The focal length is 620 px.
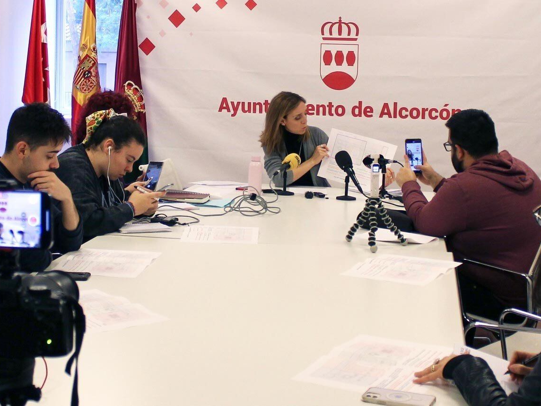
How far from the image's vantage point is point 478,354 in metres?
1.34

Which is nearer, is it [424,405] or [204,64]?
[424,405]

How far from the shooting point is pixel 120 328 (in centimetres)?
139

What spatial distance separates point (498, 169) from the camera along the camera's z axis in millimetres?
2425

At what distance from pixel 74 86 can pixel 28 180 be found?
270cm

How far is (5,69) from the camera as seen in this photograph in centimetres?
445

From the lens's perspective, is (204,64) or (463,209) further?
(204,64)

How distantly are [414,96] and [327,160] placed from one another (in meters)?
1.39

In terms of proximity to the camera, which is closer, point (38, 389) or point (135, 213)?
point (38, 389)

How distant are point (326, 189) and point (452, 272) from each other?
193 cm

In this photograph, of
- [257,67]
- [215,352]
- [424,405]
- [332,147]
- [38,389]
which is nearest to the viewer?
[38,389]

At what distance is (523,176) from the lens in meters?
2.45

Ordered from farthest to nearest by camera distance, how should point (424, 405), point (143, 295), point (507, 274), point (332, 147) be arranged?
point (332, 147) > point (507, 274) > point (143, 295) > point (424, 405)

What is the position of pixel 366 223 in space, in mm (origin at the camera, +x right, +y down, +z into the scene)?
(387, 83, 2491)

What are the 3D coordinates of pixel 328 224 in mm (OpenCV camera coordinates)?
(253, 94, 2697)

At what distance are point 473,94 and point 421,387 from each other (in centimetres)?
373

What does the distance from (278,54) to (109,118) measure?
7.43ft

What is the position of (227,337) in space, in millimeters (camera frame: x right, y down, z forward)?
(-95, 296, 1360)

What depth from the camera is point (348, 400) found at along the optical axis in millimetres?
1086

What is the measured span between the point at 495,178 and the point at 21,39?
366 centimetres

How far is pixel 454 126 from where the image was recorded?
267cm

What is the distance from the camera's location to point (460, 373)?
1.14 m

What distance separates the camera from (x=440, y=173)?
15.0 ft
